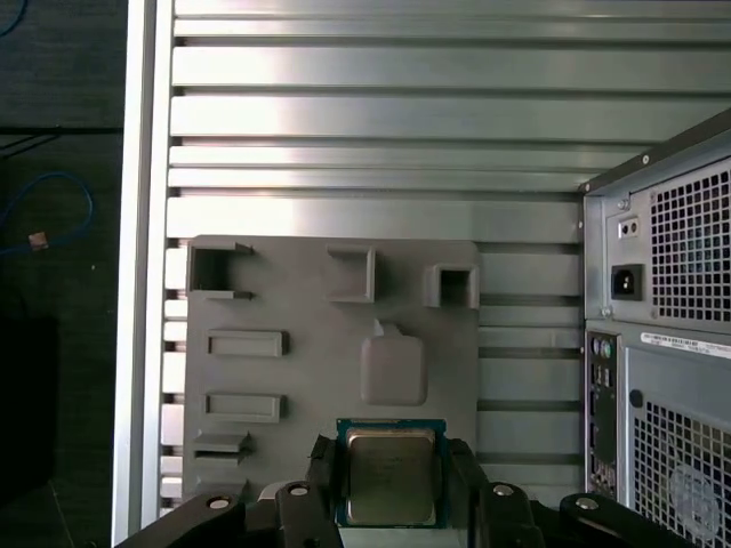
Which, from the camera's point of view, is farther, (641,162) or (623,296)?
(623,296)

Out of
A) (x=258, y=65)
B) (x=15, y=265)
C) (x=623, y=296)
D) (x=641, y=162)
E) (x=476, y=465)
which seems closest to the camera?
(x=476, y=465)

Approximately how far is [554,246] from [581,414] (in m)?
0.129

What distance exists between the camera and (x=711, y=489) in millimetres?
208

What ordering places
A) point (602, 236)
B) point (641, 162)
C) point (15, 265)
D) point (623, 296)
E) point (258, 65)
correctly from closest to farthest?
point (641, 162)
point (623, 296)
point (602, 236)
point (258, 65)
point (15, 265)

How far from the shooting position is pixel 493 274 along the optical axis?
343 mm

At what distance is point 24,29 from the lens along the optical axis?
4.078ft

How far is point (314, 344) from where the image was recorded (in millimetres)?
337

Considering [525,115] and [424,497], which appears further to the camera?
[525,115]

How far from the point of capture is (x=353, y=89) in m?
0.349

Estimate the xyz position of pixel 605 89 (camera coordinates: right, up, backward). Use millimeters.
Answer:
(185, 147, -345)

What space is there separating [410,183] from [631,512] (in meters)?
0.277

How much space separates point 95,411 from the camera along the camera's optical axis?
1188 mm

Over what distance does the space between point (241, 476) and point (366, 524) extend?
21.6 centimetres

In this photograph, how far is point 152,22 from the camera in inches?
13.98

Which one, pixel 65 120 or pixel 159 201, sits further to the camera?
pixel 65 120

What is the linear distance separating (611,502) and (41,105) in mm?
1572

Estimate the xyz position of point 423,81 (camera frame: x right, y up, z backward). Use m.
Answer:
(0.044, 0.153, -0.347)

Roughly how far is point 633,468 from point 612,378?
54 millimetres

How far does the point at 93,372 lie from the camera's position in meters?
1.192

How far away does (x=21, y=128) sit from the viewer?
103.3 centimetres

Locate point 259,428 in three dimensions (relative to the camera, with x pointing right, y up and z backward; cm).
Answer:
(-7.9, -11.1, -33.6)

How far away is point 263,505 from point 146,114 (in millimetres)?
341
